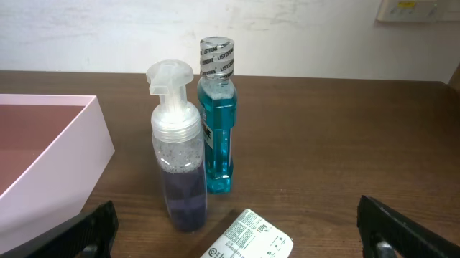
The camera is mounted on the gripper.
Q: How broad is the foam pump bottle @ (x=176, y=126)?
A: Looks like 4.1 centimeters.
